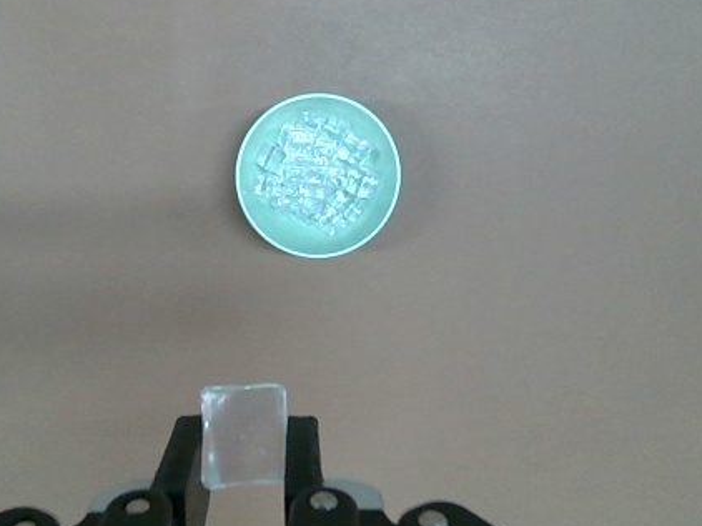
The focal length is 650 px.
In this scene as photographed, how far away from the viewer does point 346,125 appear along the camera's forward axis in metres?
0.543

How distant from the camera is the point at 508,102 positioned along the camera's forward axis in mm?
577

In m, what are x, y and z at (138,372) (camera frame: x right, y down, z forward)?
(-0.202, 0.103, 0.603)

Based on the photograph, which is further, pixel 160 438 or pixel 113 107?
pixel 160 438

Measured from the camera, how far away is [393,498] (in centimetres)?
65.7

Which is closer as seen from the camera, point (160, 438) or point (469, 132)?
point (469, 132)

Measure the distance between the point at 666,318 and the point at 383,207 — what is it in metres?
0.299

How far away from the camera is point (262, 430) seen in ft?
0.512

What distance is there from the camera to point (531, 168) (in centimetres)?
59.2

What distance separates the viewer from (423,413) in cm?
63.8

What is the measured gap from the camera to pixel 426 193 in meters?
0.589

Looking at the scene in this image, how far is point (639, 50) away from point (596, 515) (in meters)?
0.448

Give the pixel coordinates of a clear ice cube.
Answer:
(242, 436)

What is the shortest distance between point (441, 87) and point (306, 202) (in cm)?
15.7

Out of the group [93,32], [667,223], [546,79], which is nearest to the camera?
[93,32]

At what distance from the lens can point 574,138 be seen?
589 mm

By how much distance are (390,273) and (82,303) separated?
0.943 ft

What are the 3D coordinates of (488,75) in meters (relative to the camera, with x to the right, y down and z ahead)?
(0.120, -0.165, 0.570)
